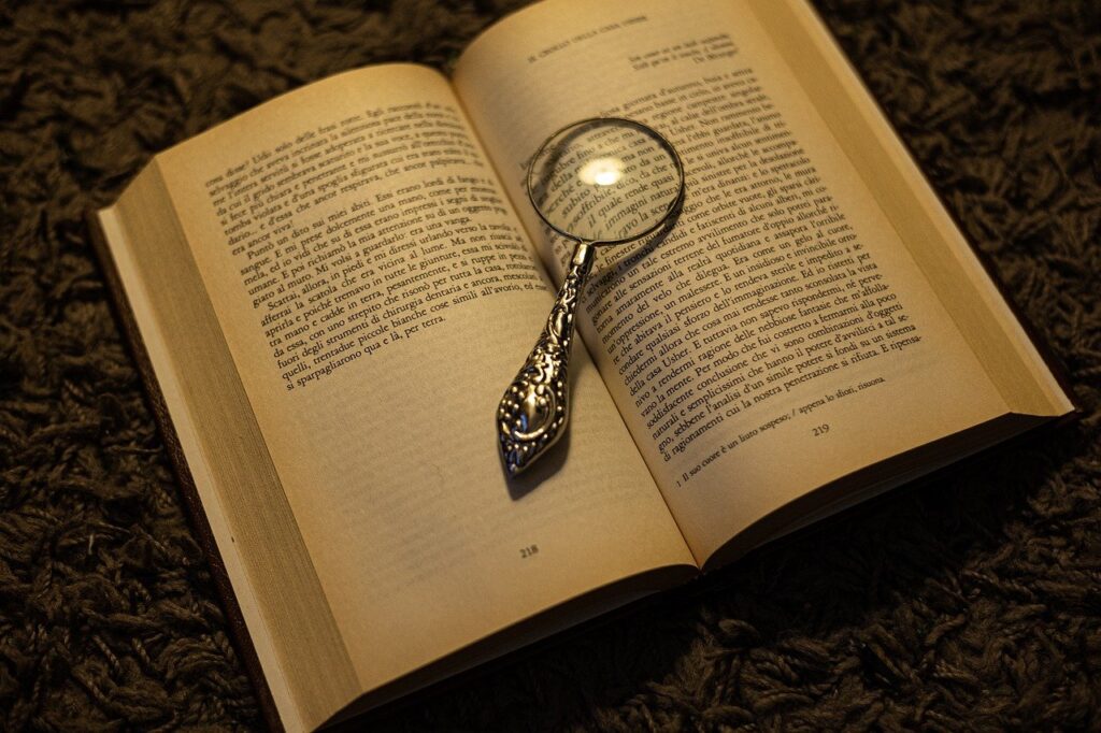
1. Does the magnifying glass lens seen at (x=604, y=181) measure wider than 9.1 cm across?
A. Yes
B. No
B
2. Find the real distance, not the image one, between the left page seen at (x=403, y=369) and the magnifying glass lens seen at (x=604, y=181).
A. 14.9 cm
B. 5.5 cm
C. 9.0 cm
C
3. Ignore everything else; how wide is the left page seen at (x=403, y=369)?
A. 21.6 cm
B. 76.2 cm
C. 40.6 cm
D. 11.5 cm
D
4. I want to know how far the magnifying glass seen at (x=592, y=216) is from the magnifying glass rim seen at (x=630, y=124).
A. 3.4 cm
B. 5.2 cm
A
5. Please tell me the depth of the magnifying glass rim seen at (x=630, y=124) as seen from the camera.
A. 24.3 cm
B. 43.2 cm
B
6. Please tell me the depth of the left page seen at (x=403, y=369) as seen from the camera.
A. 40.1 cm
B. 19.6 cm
A
